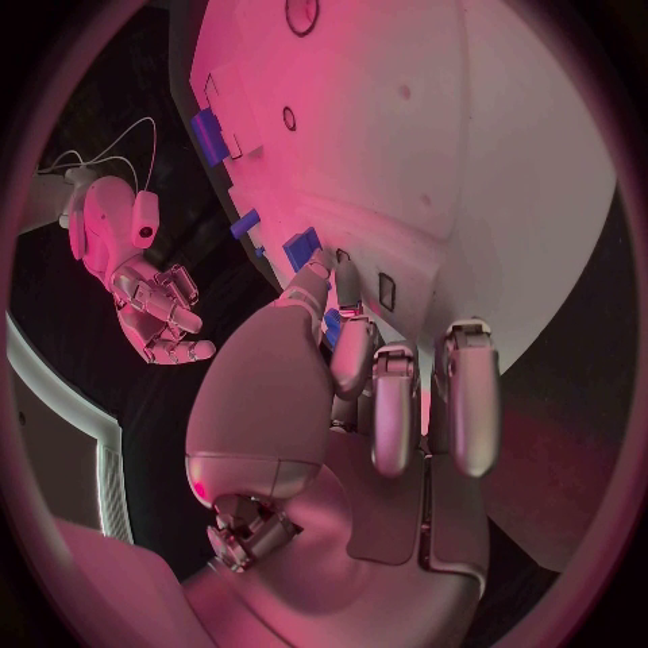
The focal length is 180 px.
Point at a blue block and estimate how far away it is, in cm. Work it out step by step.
Position in the image: (300, 249)
Endpoints: (289, 259), (315, 234)
Apparent span = √((315 − 289)² + (259 − 234)²) = 36 px
Real span ≈ 2.6 cm
Distance from the camera = focal length × real span ÷ apparent span = 180 × 2.6 ÷ 36 = 13.0 cm
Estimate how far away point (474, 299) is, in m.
0.063
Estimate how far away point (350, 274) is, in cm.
11.9
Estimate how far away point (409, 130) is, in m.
0.042
